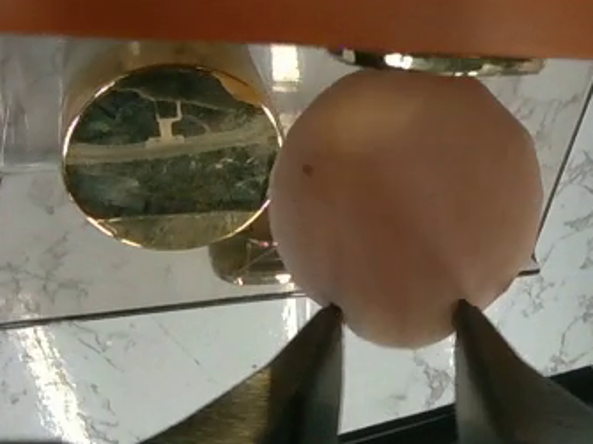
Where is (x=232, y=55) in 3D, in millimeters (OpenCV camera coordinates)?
(-16, -42, 180)

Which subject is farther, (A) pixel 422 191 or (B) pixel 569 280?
(B) pixel 569 280

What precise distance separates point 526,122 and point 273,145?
0.428 ft

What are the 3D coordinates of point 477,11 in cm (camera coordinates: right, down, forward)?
(1.9, -2.2, 7.1)

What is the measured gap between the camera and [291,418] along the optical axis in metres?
0.090

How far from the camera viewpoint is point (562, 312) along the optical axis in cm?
34.7

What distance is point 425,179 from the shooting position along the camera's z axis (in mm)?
130

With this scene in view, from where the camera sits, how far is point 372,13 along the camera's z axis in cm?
6.8

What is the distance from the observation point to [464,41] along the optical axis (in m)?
0.073

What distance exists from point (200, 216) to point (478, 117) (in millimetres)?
88

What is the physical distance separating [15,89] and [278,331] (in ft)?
0.466

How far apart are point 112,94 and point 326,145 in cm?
6.0

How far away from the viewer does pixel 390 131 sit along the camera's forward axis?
0.130 metres

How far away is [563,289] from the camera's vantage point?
1.102ft

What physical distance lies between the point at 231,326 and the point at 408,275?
0.550 ft

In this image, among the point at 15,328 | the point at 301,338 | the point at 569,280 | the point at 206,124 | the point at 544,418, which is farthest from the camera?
the point at 569,280

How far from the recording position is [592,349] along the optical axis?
375 mm

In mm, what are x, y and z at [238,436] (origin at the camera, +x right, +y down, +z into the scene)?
(-6, 25, 81)

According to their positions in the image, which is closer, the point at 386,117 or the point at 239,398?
the point at 239,398

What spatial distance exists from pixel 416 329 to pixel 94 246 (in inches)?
5.84

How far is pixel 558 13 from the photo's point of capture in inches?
2.87

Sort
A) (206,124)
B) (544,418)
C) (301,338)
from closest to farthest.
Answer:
(544,418), (301,338), (206,124)

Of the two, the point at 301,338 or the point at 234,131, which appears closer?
the point at 301,338
